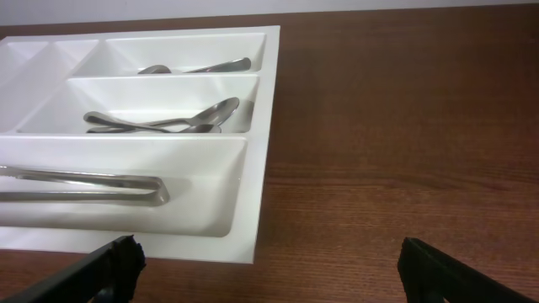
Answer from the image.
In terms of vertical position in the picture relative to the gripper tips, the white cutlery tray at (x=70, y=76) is further up.
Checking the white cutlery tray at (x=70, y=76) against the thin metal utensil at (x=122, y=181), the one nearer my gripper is the thin metal utensil.
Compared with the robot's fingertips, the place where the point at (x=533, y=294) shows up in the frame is lower.
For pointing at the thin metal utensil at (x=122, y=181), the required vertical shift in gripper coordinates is down.
